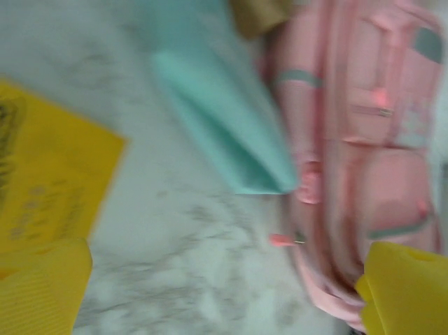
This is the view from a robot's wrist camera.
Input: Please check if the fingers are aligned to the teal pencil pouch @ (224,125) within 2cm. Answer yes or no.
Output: Yes.
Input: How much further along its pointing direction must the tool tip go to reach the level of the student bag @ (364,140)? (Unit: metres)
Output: It's 0.217m.
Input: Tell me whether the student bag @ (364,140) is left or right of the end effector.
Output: Right, as far as I can tell.
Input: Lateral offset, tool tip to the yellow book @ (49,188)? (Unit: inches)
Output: 4.4in left or so.
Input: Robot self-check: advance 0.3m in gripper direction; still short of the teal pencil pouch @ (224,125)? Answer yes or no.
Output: No.
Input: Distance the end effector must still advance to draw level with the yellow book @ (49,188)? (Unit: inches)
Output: I'd say 2.8in.
